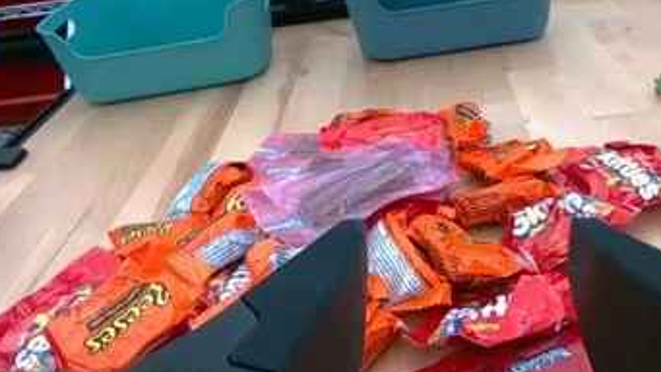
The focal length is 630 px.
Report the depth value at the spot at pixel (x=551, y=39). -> It's roughly 561 mm from the lens.
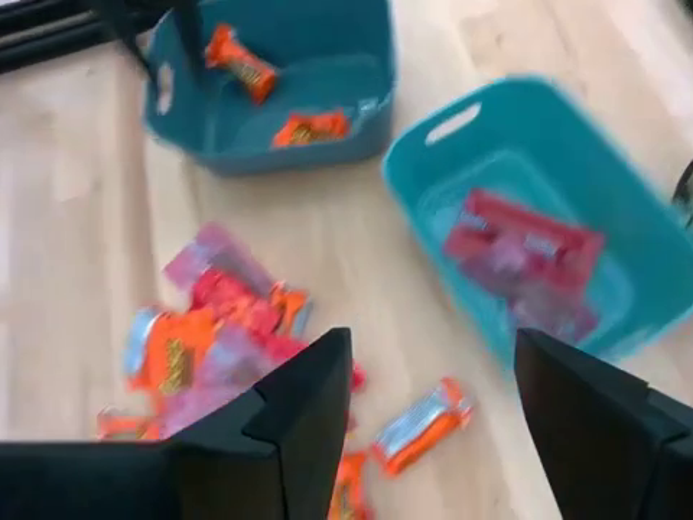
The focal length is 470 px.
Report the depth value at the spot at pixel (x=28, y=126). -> It's roughly 518 mm from the lens.
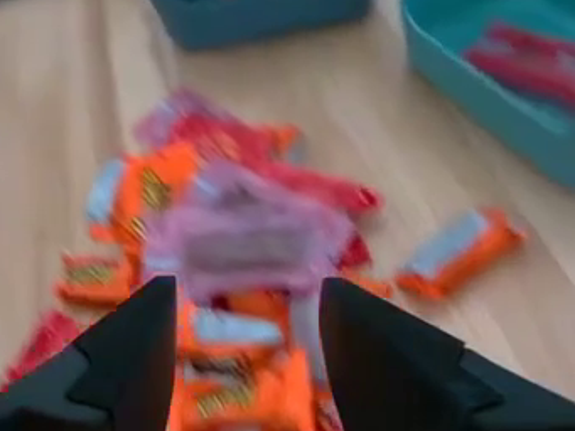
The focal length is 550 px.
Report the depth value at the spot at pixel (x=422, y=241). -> It's roughly 347 mm from the lens.
